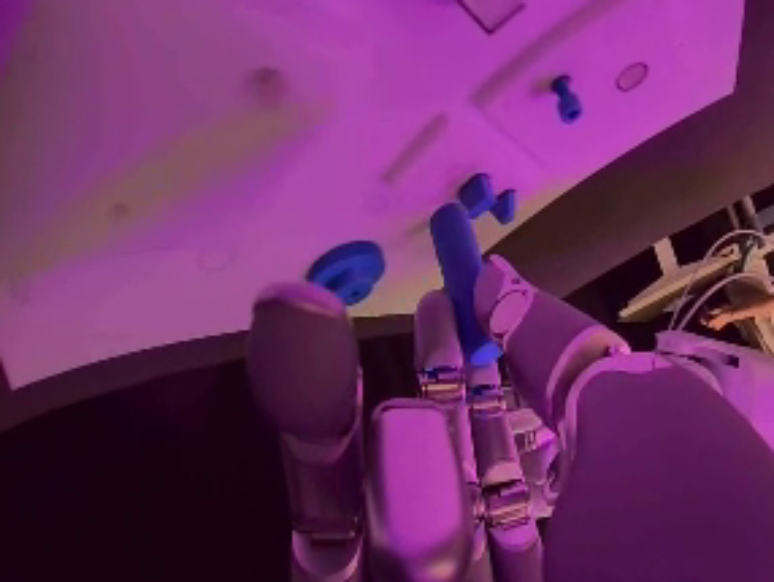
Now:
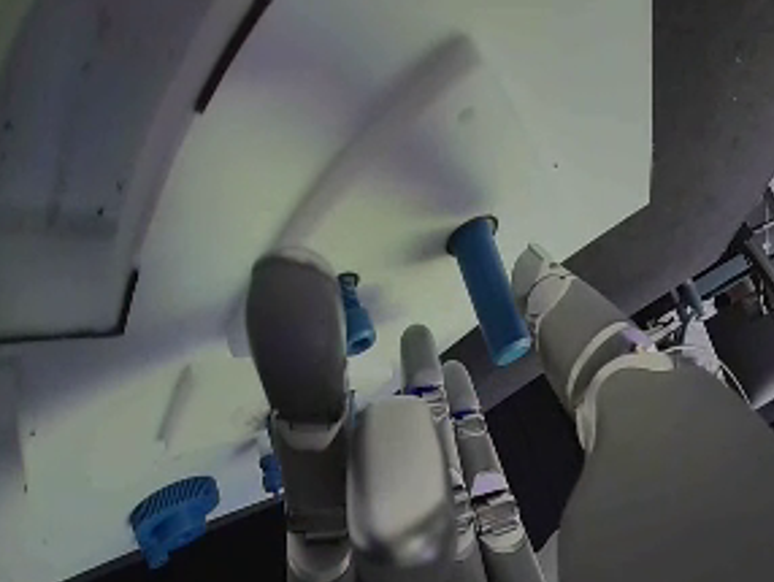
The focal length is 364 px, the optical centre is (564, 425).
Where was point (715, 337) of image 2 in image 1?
out of view
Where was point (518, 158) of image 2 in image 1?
[666, 31]
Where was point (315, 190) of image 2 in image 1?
[572, 13]
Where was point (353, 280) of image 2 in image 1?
[565, 79]
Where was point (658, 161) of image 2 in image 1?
[742, 58]
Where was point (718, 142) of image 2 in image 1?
out of view
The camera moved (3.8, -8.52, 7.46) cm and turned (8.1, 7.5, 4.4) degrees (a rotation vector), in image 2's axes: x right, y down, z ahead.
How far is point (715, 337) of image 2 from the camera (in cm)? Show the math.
In image 1: out of view, so can't triangulate
Depth ≈ 140.9 cm
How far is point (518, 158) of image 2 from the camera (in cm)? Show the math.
In image 1: (666, 31)
Lens distortion: too large to triangulate
Depth ≈ 11.1 cm
